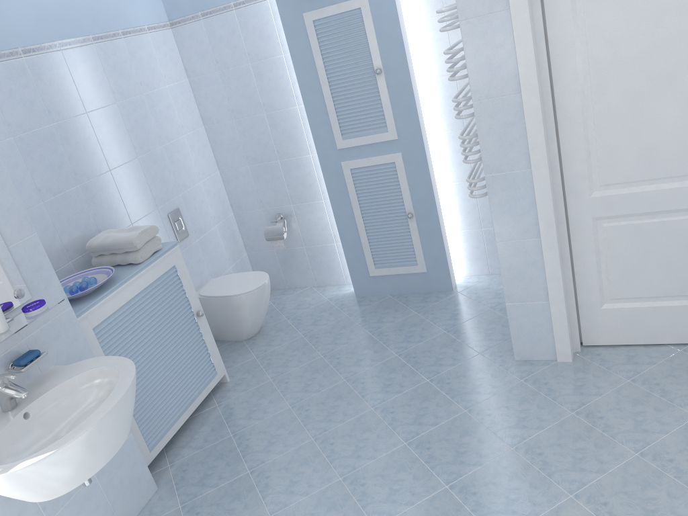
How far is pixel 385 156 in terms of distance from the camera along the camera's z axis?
144 inches

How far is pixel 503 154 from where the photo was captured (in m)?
2.62

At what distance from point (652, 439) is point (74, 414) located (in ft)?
7.30

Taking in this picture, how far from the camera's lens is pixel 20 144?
9.45 feet

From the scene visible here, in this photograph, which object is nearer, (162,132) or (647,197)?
(647,197)

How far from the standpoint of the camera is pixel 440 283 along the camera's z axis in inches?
155

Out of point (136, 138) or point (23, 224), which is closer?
point (23, 224)

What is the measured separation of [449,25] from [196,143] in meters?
2.03

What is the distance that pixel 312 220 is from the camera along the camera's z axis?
427 cm

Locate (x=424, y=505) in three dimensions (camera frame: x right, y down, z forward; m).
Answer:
(0.32, 0.97, 2.34)

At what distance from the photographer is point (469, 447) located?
2.57 m

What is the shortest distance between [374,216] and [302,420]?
56.8 inches

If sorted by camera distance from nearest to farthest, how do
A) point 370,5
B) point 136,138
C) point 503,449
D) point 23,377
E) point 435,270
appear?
point 23,377 → point 503,449 → point 370,5 → point 136,138 → point 435,270

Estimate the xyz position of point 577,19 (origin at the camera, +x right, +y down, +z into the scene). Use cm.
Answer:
(94, -96, 240)

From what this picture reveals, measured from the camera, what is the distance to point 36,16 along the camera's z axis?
3024 mm

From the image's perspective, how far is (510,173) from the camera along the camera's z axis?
2.64 metres

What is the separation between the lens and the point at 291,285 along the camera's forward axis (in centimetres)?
460

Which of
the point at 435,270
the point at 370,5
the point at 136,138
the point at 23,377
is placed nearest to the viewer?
the point at 23,377

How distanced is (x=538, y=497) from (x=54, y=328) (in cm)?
199

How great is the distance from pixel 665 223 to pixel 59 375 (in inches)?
102

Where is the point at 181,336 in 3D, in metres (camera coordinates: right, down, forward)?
(-0.88, 0.43, 3.23)

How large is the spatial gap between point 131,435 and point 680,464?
227 cm

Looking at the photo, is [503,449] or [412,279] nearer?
[503,449]
